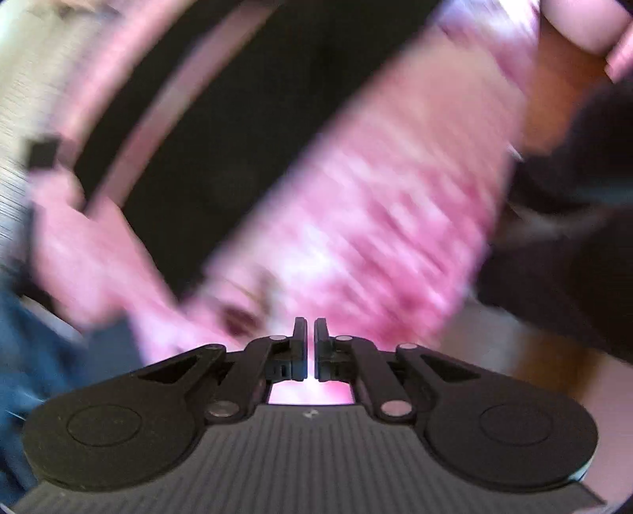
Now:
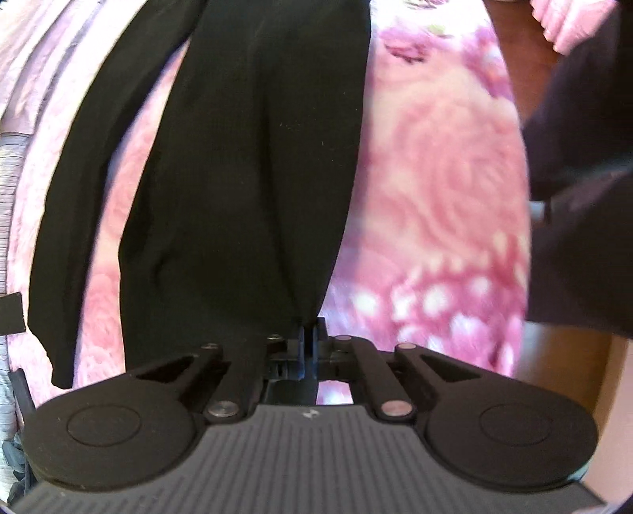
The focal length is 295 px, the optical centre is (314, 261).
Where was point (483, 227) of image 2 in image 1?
[465, 180]
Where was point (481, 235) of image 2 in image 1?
[461, 186]
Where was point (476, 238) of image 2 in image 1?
[457, 186]
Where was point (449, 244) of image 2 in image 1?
[433, 181]
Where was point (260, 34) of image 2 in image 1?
out of view
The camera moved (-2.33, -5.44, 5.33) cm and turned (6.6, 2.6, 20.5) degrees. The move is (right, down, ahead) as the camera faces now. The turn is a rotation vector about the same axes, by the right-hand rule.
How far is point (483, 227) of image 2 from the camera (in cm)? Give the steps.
In image 1: (465, 180)
Lens distortion: too large to triangulate
Depth by eye: about 16.6 cm
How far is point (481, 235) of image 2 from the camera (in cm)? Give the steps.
In image 1: (461, 186)
Lens distortion: too large to triangulate
Depth by eye: about 16.6 cm
